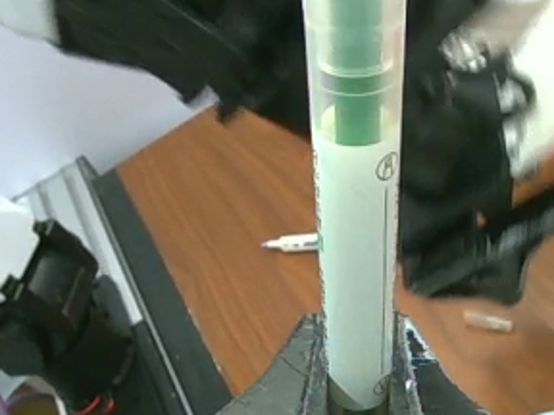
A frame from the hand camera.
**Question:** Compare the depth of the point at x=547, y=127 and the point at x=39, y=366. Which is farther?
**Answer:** point at x=39, y=366

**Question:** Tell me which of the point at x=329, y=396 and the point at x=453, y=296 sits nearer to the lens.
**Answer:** point at x=329, y=396

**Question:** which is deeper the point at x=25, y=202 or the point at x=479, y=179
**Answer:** point at x=25, y=202

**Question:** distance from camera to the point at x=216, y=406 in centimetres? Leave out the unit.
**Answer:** 55.3

